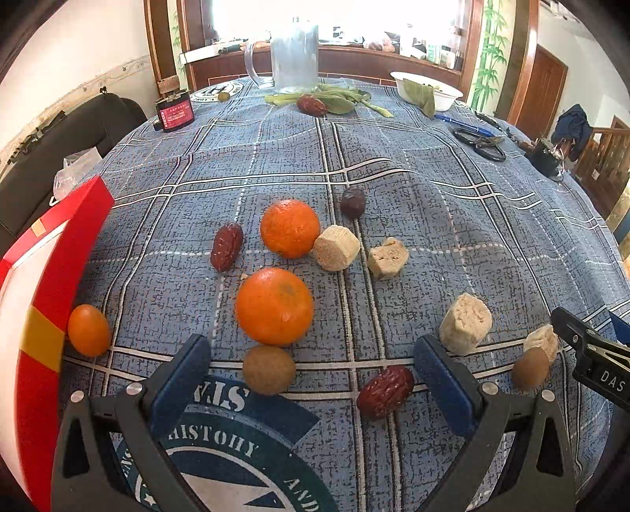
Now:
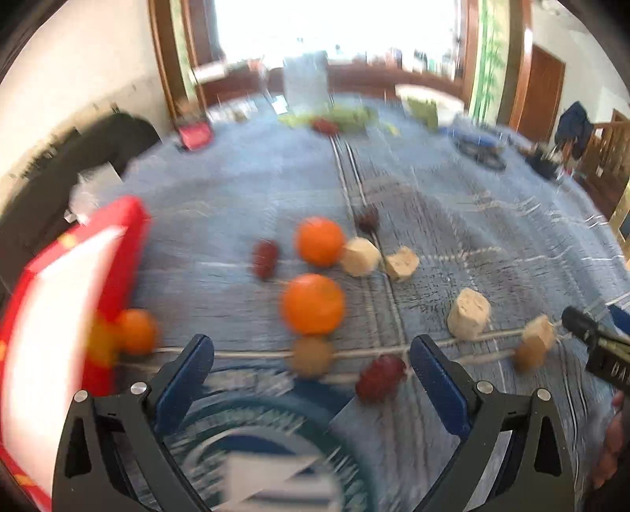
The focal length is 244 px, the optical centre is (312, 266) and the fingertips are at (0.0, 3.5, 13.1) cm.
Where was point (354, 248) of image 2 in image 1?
[331, 238]
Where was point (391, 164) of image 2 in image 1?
[381, 145]
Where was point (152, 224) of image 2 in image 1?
[119, 208]
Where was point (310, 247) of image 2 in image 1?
[278, 235]
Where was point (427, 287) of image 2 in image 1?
[417, 287]
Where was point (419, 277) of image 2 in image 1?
[409, 274]
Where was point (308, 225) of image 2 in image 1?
[279, 209]
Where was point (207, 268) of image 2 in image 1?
[167, 257]
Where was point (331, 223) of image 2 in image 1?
[306, 208]
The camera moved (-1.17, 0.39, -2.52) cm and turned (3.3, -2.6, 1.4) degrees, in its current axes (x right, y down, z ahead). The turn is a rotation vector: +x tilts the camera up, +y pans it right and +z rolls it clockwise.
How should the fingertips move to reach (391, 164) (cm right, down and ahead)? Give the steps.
In image 1: (381, 145)
Lens distortion: too large to triangulate
Estimated depth ≈ 23.0 cm
Right of the camera ≈ 8.3 cm
Down from the camera ≈ -10.8 cm
Offset = (right, down, depth) − fingertips = (8.3, -10.8, 23.0) − (0.0, 3.5, 13.1) = (8.3, -14.3, 9.9) cm
Between the fingers? no
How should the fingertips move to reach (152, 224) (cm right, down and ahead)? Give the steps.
In image 1: (119, 208)
Lens distortion: too large to triangulate
Estimated depth ≈ 21.2 cm
Right of the camera ≈ -16.8 cm
Down from the camera ≈ -4.5 cm
Offset = (right, down, depth) − fingertips = (-16.8, -4.5, 21.2) − (0.0, 3.5, 13.1) = (-16.8, -8.0, 8.1) cm
Between the fingers? no
